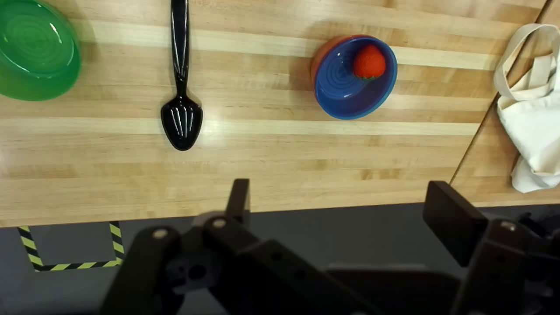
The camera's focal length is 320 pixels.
1. Which way, right or left, is the correct direction to pan the camera to centre the green bowl seen at x=36, y=52?
left
2. Pushing the green bowl seen at x=36, y=52 from its left side in the image, would it travel toward the middle or the edge of the photo?
the middle
